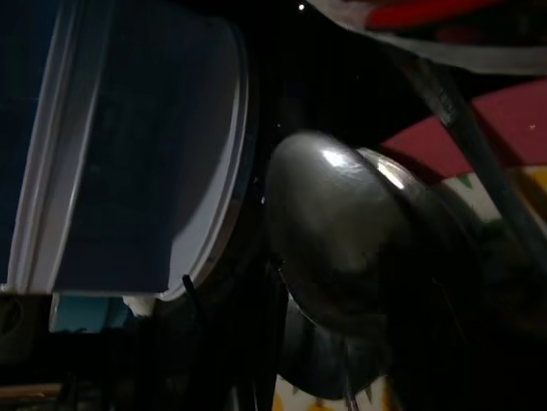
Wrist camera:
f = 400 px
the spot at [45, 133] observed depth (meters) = 0.193
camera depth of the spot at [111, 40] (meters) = 0.215
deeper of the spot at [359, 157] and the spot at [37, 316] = spot at [37, 316]
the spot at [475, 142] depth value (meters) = 0.100
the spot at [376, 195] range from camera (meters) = 0.114
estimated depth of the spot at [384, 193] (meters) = 0.112
